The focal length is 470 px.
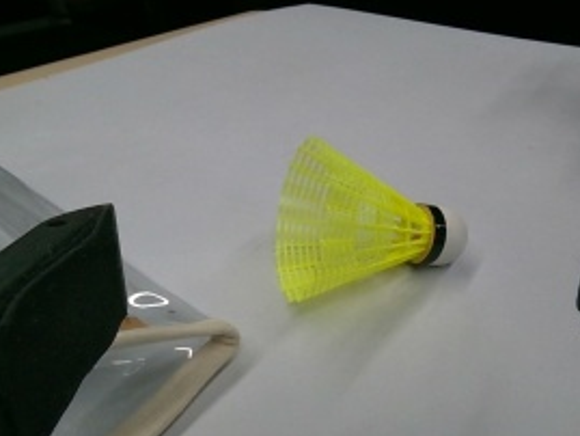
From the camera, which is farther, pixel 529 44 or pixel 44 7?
pixel 44 7

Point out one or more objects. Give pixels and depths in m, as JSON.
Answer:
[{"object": "shuttlecock", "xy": [358, 221], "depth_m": 0.188}]

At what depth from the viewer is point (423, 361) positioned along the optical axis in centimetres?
16.7

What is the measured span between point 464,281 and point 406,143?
5.25 inches

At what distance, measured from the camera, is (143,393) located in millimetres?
153

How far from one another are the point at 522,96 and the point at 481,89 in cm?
3.4

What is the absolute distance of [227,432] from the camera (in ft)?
0.48

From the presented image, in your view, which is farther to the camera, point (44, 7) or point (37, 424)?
point (44, 7)

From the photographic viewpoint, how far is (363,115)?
346 millimetres

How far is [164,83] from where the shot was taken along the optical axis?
0.40 metres

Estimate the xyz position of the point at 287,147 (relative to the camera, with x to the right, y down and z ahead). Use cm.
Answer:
(-0.1, -4.5, 30.4)

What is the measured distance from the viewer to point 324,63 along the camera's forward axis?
443 mm

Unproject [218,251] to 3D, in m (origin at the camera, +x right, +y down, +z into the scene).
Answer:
(-0.033, 0.015, 0.220)

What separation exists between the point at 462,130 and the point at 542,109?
0.291 feet

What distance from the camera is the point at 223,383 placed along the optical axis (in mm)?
162

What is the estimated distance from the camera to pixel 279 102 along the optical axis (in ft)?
1.20

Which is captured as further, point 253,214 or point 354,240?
point 253,214
